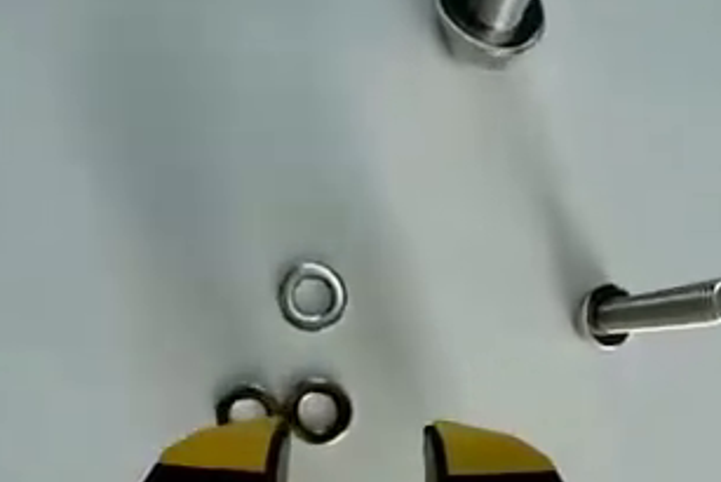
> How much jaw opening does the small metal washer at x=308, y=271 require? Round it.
0.02 meters
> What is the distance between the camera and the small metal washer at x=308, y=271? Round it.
0.14 meters
